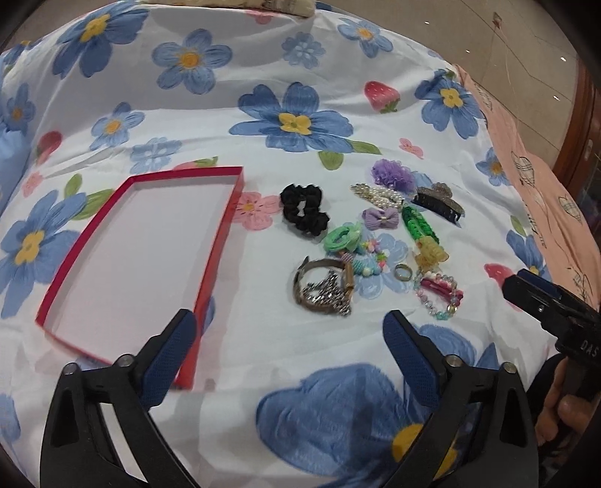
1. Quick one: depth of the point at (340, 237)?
about 10.6 in
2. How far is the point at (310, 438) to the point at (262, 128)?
about 20.1 in
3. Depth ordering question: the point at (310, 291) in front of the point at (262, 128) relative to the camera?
yep
